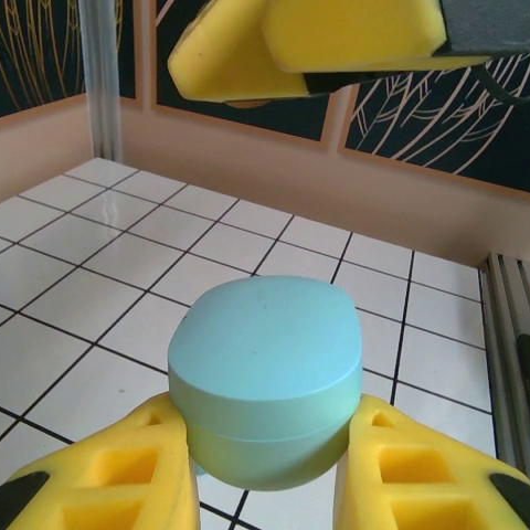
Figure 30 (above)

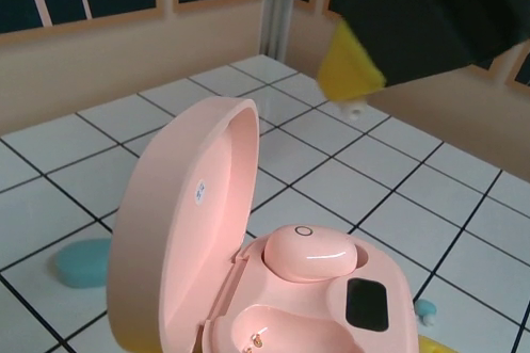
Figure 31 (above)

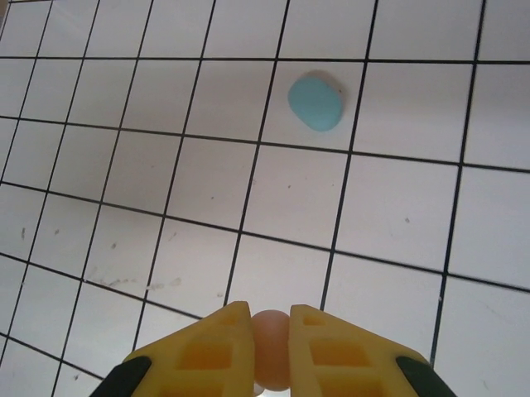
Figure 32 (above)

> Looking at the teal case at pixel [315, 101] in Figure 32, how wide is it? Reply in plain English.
Roughly 61 mm.
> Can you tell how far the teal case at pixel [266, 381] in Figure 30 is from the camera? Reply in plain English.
About 73 mm from the camera.
